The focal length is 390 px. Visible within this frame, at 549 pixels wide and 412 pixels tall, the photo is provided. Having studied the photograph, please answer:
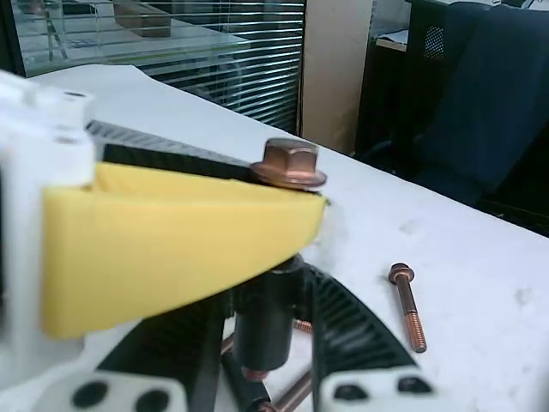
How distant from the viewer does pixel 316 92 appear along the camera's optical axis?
4.199 feet

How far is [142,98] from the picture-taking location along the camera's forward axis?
0.590 metres

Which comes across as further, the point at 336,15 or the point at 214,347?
the point at 336,15

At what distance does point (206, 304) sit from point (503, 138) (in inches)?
17.24

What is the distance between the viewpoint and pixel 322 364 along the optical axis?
0.275ft

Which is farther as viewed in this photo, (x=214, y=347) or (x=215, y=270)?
(x=214, y=347)

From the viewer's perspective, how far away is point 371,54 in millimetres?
1406

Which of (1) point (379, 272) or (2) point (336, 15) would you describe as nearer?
(1) point (379, 272)

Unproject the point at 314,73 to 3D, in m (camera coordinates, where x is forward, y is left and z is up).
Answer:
(1.228, -0.100, 0.421)

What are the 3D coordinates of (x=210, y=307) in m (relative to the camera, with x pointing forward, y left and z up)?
(0.101, 0.019, -0.026)

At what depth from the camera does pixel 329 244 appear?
0.348 meters

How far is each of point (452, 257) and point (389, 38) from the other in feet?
4.208

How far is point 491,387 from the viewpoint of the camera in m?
0.245

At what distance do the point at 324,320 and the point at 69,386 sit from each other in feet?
0.188

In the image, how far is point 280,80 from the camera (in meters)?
1.211

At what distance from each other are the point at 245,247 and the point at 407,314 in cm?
22.9

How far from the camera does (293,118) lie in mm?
1307

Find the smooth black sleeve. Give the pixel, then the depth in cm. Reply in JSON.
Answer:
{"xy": [267, 331], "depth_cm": 11.5}
